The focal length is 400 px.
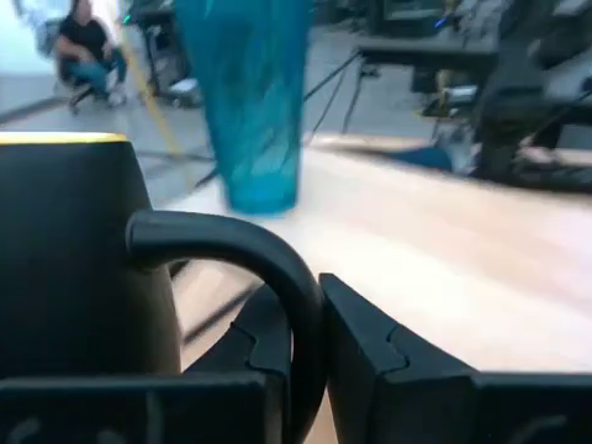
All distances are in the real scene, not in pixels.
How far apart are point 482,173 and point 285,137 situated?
47.3 centimetres

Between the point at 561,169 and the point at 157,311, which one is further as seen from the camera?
the point at 561,169

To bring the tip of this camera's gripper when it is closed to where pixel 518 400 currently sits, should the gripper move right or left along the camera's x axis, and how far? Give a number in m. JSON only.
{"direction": "right", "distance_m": 0.018}

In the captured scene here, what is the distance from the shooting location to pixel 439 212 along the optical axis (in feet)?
1.047

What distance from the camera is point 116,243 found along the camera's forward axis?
7.7 cm

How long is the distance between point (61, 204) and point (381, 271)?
21.7 cm

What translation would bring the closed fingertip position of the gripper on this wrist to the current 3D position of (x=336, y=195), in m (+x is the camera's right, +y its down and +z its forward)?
(0.032, -0.043, 0.246)

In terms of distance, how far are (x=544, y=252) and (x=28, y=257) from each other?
28.8 centimetres

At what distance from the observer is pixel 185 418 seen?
3.5 cm

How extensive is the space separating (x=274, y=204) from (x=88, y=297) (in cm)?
25.5

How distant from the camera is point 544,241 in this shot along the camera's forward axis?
278 mm

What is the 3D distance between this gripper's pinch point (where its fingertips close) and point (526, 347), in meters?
0.152

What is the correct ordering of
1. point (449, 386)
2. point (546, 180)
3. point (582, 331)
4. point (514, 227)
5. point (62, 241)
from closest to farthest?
point (449, 386) < point (62, 241) < point (582, 331) < point (514, 227) < point (546, 180)

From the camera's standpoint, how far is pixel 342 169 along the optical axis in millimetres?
406

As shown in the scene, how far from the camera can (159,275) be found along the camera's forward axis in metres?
0.088

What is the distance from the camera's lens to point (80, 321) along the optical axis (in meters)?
0.074

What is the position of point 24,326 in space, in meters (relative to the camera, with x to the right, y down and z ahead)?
(-0.050, 0.019, 0.070)

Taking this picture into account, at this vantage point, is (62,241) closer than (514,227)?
Yes

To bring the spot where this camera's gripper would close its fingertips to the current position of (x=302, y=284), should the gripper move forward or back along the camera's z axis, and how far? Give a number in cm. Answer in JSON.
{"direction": "back", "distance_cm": 2.6}

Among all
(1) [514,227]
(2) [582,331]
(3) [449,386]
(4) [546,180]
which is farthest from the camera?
(4) [546,180]

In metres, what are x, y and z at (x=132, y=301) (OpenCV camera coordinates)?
(-0.034, 0.017, 0.081)

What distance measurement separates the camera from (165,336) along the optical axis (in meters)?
0.091

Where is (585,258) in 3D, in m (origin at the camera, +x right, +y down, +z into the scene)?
(0.179, 0.023, 0.259)

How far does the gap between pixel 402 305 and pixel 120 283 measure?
7.39 inches

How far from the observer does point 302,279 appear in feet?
0.276
